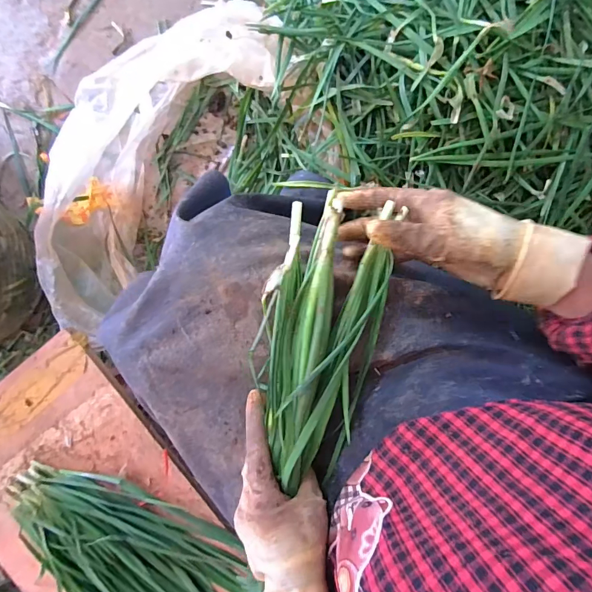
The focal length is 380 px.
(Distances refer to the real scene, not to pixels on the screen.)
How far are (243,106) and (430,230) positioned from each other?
55.2cm

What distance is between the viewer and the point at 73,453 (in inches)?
22.91

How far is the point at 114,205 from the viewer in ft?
2.46

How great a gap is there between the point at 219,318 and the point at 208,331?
0.056ft

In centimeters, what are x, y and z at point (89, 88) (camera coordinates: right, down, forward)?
(-31.8, -32.4, 62.8)

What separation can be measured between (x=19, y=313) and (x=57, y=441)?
35.8 cm

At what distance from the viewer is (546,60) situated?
482 mm

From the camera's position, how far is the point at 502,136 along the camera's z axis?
1.634ft

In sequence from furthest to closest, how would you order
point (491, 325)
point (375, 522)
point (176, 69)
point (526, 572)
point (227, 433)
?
point (176, 69) → point (227, 433) → point (491, 325) → point (375, 522) → point (526, 572)

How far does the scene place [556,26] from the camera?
1.542ft

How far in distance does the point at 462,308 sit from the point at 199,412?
0.27m

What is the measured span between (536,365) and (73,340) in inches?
22.80

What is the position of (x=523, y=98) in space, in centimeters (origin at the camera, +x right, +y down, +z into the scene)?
(30.1, -26.0, 48.1)

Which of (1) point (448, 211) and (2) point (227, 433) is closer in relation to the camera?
(1) point (448, 211)

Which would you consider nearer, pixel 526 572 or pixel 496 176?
pixel 526 572

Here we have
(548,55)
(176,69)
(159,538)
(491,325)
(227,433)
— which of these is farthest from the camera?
(176,69)

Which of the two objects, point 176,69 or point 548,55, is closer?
point 548,55

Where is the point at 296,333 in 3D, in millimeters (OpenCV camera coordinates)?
(2, 31, 312)

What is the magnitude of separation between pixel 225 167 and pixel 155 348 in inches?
19.26

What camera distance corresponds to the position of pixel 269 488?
31.1 cm

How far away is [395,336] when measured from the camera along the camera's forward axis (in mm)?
342

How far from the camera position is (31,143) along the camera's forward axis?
2.685 feet

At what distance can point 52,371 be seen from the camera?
0.58 m
